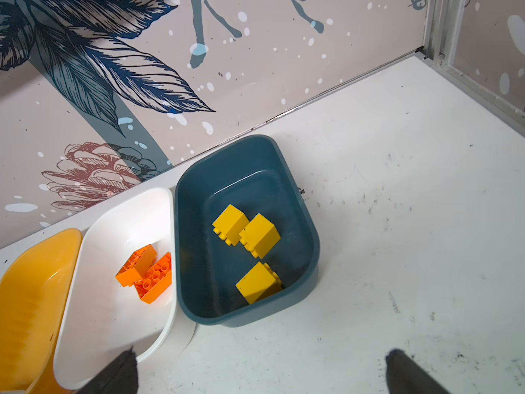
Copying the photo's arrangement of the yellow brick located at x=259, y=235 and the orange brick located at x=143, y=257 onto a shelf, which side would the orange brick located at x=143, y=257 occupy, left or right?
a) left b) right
a
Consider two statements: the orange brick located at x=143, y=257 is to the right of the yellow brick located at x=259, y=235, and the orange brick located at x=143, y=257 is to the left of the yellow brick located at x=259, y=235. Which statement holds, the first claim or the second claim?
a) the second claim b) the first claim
a
